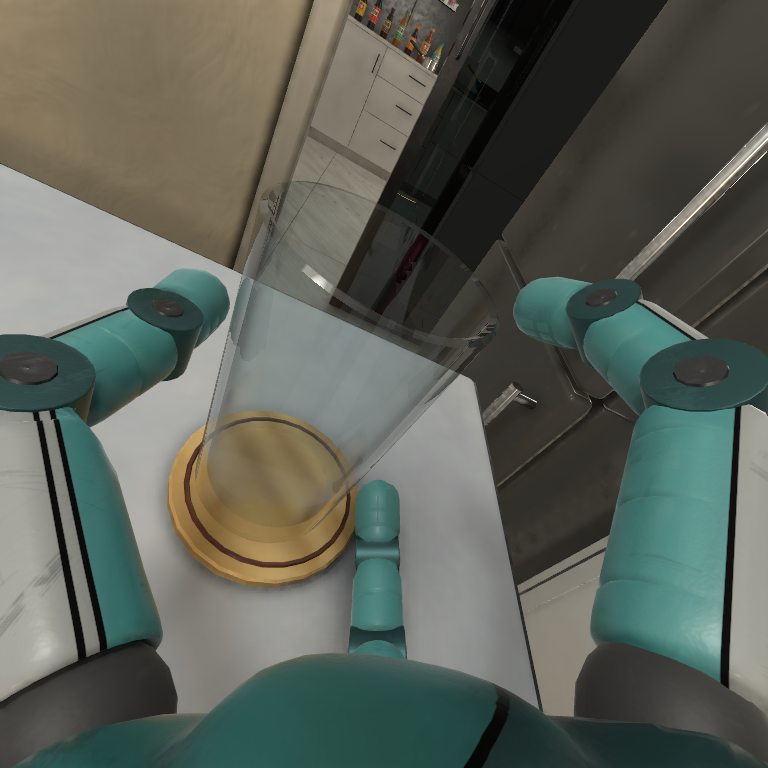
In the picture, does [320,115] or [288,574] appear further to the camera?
[320,115]

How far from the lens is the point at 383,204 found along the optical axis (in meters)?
1.46

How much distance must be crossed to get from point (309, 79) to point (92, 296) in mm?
360

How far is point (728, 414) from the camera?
0.202 feet

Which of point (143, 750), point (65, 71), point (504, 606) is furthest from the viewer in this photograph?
point (65, 71)

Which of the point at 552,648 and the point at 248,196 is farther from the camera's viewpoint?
the point at 552,648

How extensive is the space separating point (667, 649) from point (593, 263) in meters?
0.76

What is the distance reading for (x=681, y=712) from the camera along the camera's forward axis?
41 millimetres

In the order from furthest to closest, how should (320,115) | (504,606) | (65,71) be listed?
(320,115) → (65,71) → (504,606)

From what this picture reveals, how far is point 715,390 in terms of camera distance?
0.213ft

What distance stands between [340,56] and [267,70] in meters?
3.41

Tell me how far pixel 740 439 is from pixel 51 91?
641 mm

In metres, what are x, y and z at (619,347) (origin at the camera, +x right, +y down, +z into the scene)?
(0.050, -0.008, 0.085)

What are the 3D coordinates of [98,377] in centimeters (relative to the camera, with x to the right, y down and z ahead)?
(-5.3, -0.1, 7.4)

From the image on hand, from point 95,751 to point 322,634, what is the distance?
0.12 meters

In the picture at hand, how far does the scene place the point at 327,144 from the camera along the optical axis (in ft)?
11.39

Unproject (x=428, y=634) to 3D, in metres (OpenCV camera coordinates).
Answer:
(0.018, 0.102, 0.162)

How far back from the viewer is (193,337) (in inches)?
3.87

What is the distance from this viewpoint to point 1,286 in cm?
17.7

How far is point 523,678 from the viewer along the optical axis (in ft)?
0.55

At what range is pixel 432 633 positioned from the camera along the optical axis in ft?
0.53

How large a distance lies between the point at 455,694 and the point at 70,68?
62.2 cm

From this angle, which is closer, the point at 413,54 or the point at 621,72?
the point at 621,72
